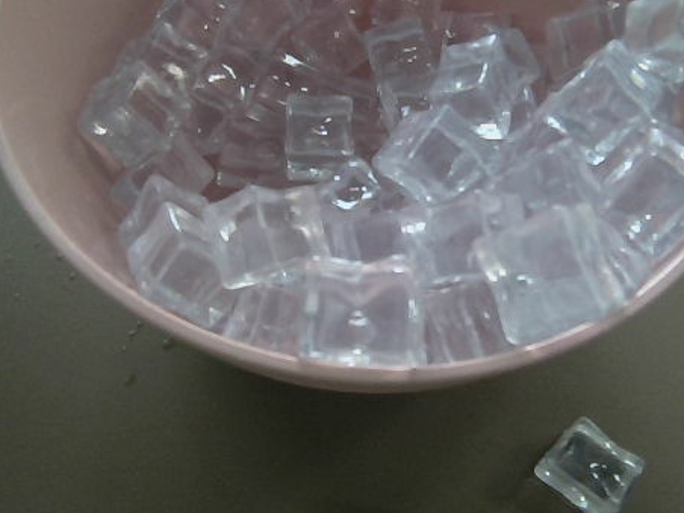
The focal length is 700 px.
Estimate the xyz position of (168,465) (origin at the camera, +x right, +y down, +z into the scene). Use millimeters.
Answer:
(-54, 66, 226)

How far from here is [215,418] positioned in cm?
23.2

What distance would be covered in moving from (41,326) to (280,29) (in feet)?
0.437

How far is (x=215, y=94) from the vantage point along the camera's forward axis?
24.6 centimetres

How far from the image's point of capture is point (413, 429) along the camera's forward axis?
23.2cm

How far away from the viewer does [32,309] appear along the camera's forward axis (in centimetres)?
24.9

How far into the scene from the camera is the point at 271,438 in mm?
229

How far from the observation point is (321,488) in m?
0.222

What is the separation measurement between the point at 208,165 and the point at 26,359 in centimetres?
8.9

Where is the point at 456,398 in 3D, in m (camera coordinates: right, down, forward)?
(0.039, 0.048, 0.237)

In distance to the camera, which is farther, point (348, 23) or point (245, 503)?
point (348, 23)

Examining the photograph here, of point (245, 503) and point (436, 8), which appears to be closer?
point (245, 503)

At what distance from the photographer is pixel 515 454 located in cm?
22.8

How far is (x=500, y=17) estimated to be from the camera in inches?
9.90

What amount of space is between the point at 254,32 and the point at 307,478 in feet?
0.504

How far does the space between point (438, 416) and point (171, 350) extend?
0.093m

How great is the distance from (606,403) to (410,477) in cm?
7.2

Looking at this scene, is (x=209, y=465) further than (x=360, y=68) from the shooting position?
No

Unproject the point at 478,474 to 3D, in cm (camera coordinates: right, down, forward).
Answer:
(4.4, 7.0, 22.5)

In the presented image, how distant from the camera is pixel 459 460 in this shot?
0.745 ft

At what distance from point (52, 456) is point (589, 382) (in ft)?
0.585
